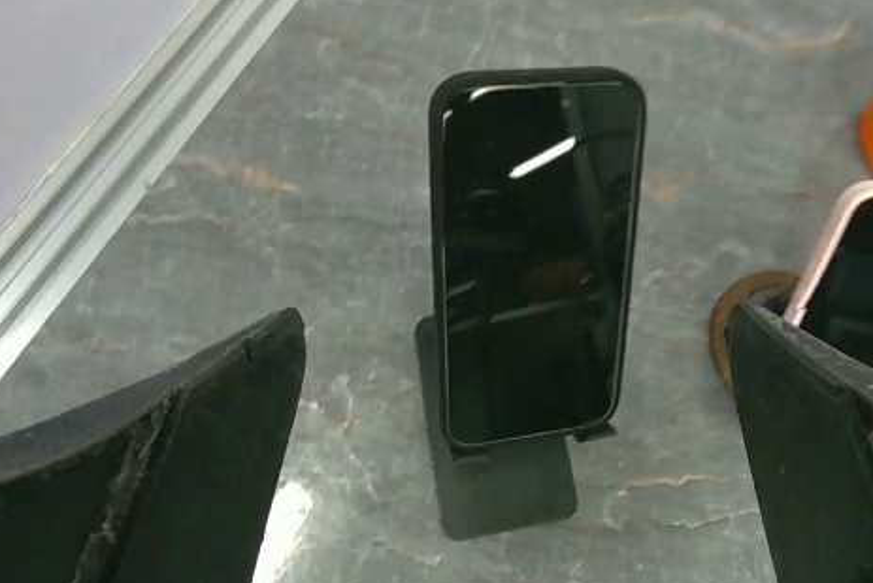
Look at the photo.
Suppose a caption reads 'the pink-cased phone at (858, 193) appears on the right side of the black phone at (536, 151)'. Is the caption in error? no
If a tracker's offset is estimated x minus true x (rightward positive), and it put the estimate on the pink-cased phone at (858, 193) when the truth was the black phone at (536, 151), is the offset positive or negative? positive
